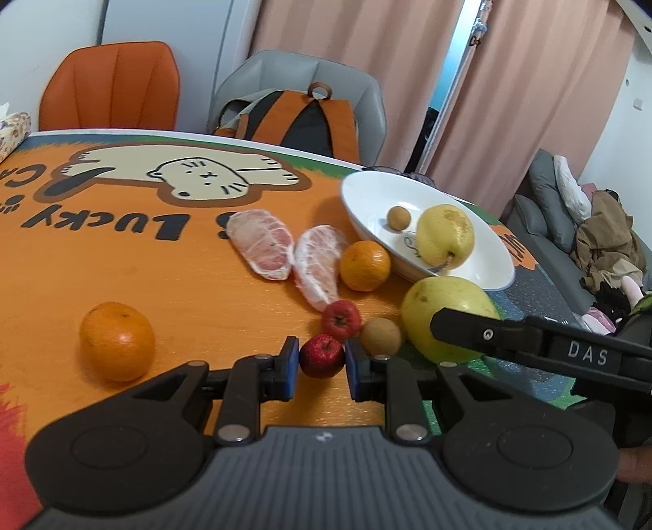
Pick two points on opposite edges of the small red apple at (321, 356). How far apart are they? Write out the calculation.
True size: about 2.1 cm
Edges: (321, 333), (321, 378)
Size in pixels = 378 - 333 = 45 px
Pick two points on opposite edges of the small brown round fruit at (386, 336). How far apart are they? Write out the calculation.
True size: about 2.6 cm
Edges: (360, 337), (401, 336)
Size in pixels = sqrt((401 - 360)^2 + (337 - 336)^2) = 41 px
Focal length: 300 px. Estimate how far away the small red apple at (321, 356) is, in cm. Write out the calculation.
Depth = focal length * true size / size in pixels = 300 * 2.1 / 45 = 14.0 cm
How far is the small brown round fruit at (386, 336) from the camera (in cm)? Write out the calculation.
Depth = focal length * true size / size in pixels = 300 * 2.6 / 41 = 19.0 cm
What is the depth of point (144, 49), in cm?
63.6
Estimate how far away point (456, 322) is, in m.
0.148
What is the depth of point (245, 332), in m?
0.184
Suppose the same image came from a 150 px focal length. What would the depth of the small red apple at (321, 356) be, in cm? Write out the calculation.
Depth = focal length * true size / size in pixels = 150 * 2.1 / 45 = 7.0 cm
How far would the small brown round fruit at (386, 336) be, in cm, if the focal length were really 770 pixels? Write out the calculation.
Depth = focal length * true size / size in pixels = 770 * 2.6 / 41 = 48.8 cm
